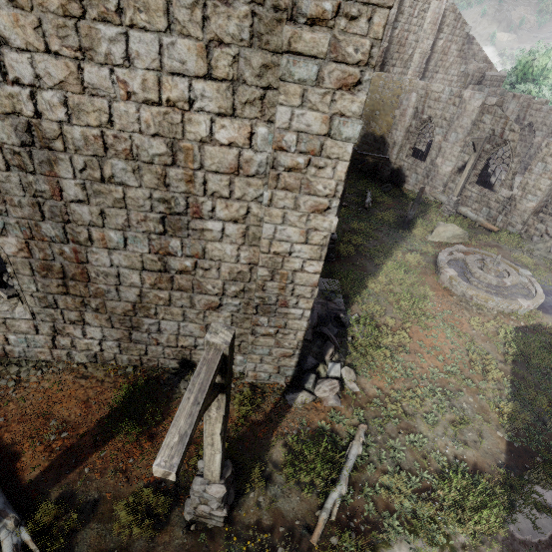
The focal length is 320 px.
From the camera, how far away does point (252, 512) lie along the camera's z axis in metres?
6.41

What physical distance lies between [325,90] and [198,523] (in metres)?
7.86

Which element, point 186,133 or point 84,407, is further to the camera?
point 84,407

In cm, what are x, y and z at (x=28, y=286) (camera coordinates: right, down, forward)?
(-554, 23, 725)

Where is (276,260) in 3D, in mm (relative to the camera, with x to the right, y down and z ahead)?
(3, -327, 6364)

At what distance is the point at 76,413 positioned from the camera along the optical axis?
761 centimetres

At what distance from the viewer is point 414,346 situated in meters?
10.2

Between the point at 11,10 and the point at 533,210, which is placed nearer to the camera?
the point at 11,10

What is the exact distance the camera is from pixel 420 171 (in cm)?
2284

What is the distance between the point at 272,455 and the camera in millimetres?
7260

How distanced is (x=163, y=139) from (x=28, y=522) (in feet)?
23.8

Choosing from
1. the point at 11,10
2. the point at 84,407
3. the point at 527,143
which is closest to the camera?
the point at 11,10

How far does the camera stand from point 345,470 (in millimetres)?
6984

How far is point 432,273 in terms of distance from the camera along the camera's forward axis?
45.9ft

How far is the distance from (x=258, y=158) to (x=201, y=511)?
6.44 meters

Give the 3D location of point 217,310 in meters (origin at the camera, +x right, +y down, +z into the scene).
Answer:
(-1.38, 0.81, 7.58)

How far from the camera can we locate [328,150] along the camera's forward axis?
16.7ft

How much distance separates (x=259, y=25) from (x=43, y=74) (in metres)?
3.31

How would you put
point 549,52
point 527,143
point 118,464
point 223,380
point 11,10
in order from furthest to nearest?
point 549,52 > point 527,143 > point 118,464 > point 11,10 > point 223,380

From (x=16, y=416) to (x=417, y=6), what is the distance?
33.3 m

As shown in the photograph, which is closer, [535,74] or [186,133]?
[186,133]

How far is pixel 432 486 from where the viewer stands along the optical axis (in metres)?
7.02

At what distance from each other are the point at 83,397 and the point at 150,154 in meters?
6.17
